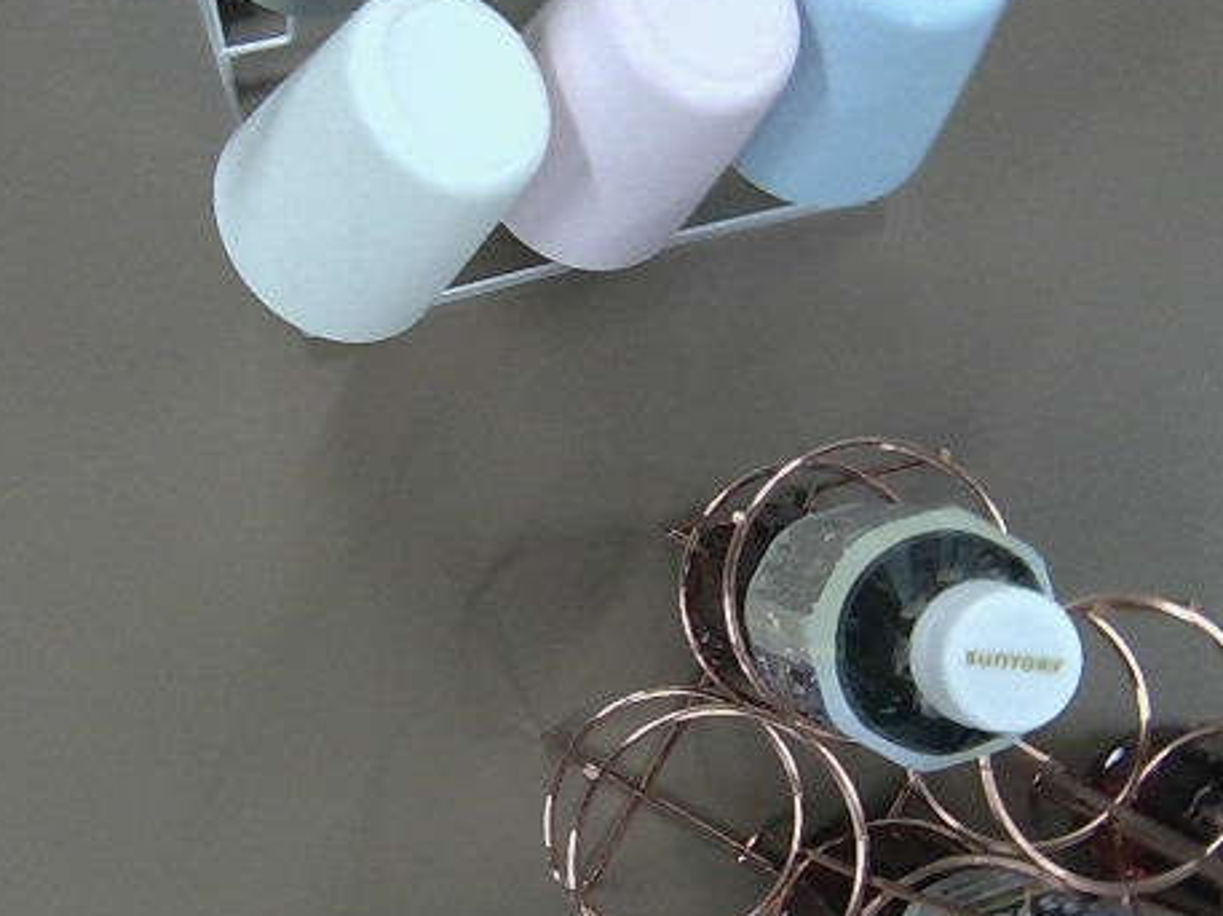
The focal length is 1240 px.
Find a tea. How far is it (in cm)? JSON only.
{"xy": [924, 638], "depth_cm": 29.8}
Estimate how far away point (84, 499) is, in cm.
43.7
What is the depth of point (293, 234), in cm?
29.6
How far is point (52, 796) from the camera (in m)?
0.43
